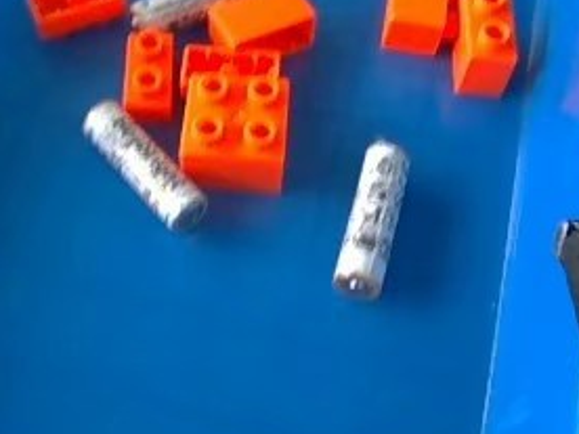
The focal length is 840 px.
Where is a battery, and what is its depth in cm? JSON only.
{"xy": [170, 196], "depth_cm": 23.6}
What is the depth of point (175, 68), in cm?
26.9
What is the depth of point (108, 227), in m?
0.244
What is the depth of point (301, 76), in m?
0.269
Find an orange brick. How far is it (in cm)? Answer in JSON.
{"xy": [236, 116], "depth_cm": 24.3}
